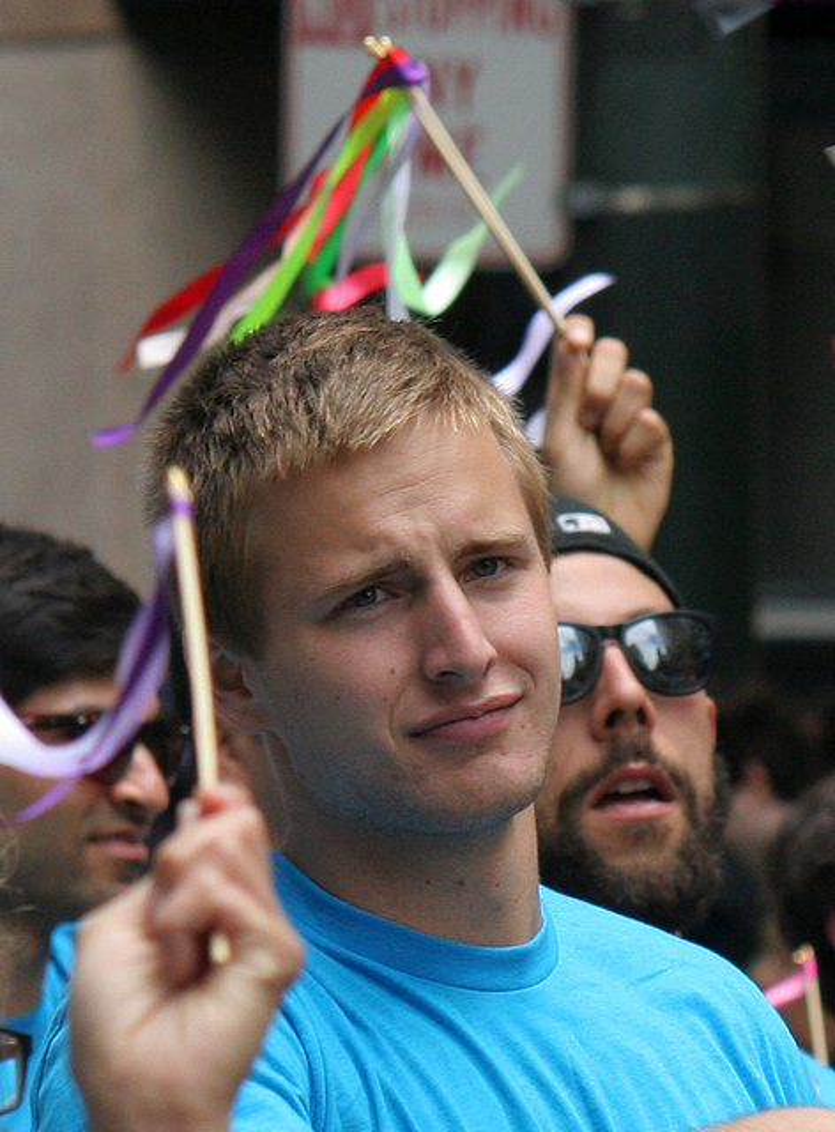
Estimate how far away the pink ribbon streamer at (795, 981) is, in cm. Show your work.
Edges: (768, 1002), (816, 964)
True size ≈ 11.3 cm
Size in pixels = √((816 - 768)² + (1002 - 964)²) = 61 px
Focal length ≈ 3720 px
Distance from the camera = focal length · true size / size in pixels = 3720 · 11.3 / 61 = 689.1 cm
